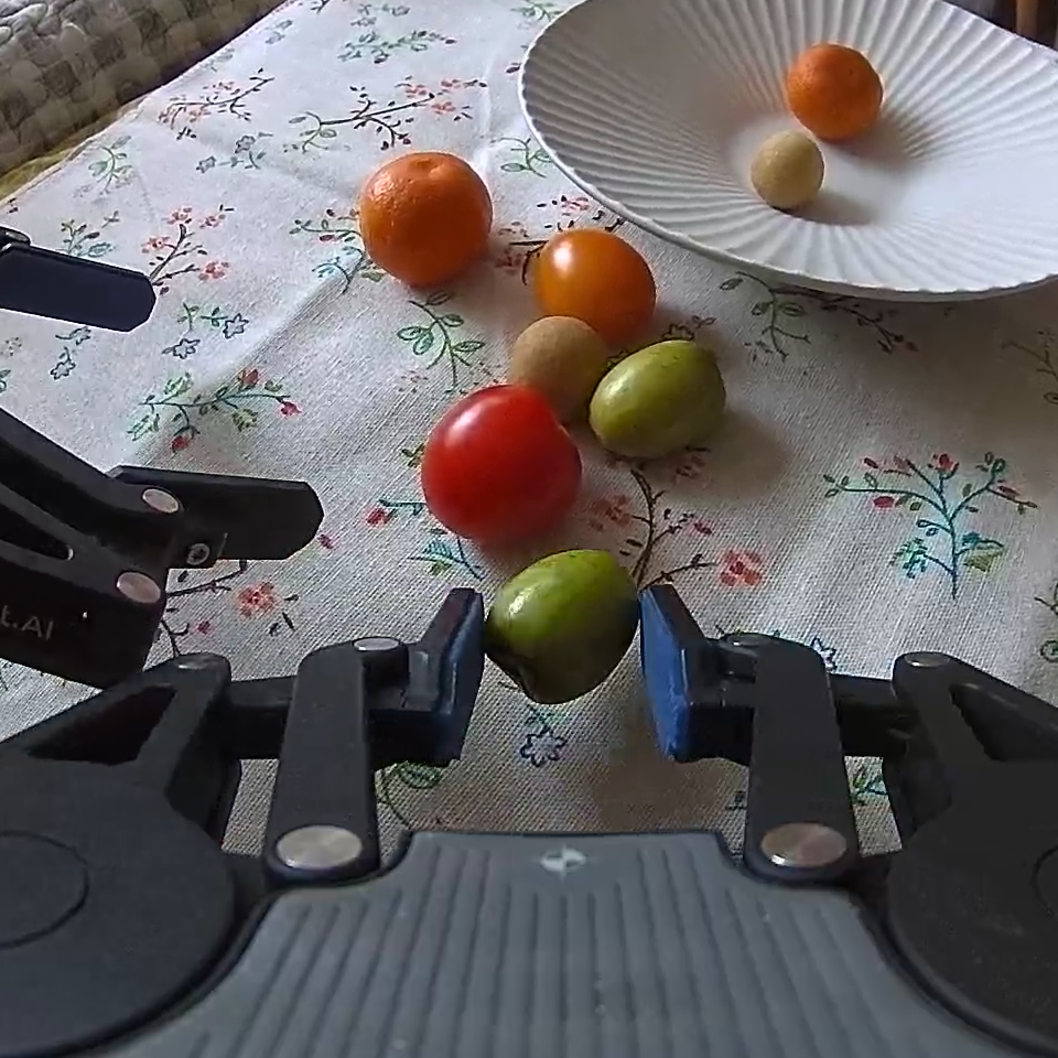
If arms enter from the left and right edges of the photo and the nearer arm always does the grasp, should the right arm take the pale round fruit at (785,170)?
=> yes
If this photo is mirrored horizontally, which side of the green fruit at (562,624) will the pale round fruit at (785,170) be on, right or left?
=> left
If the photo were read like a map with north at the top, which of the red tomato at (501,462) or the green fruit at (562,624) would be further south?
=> the green fruit
